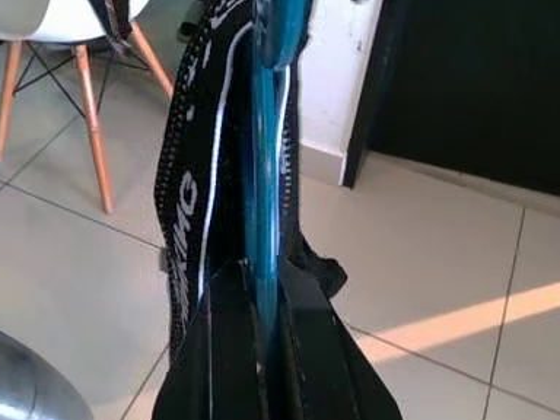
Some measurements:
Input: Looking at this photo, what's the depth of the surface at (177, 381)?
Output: 0.073 metres
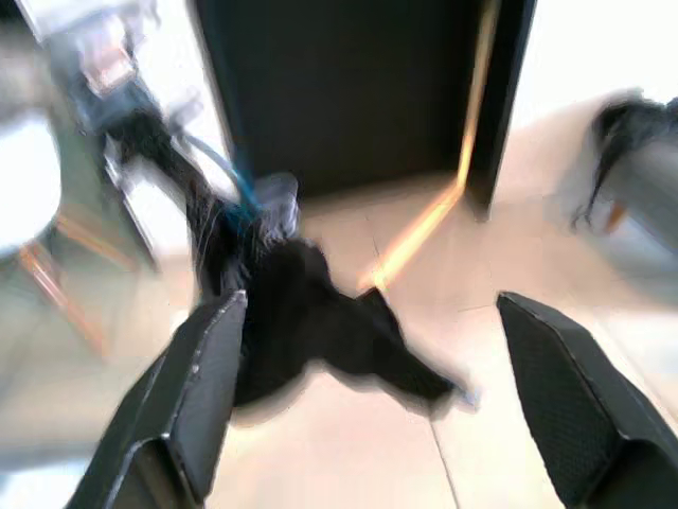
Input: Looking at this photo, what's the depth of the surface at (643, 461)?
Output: 0.067 metres
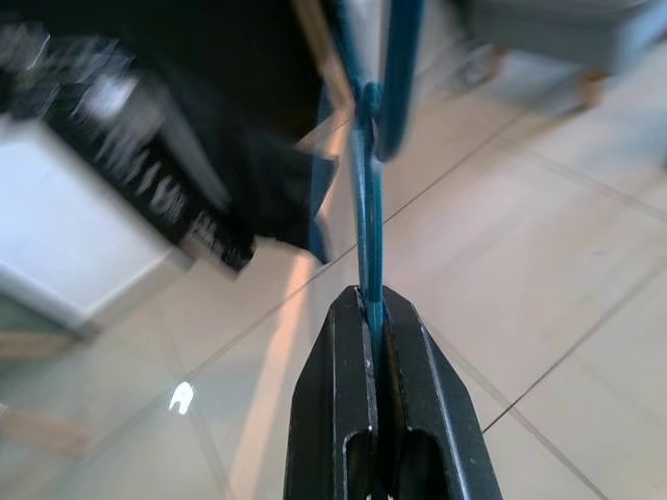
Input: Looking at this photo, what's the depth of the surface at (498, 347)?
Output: 0.829 metres
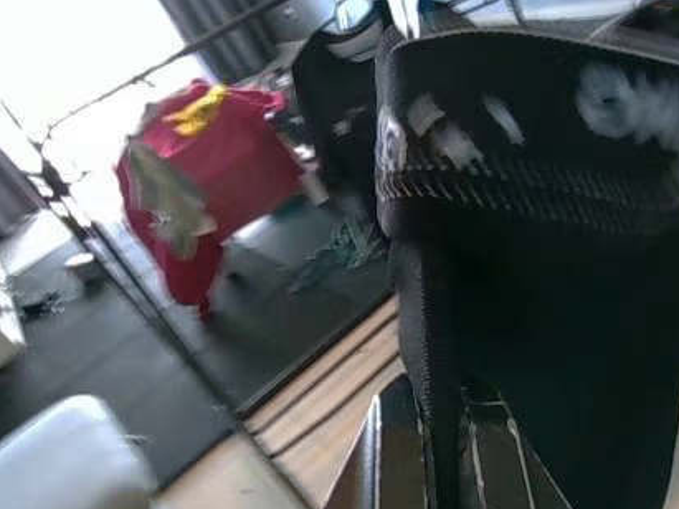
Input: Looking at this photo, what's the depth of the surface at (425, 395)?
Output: 0.087 metres
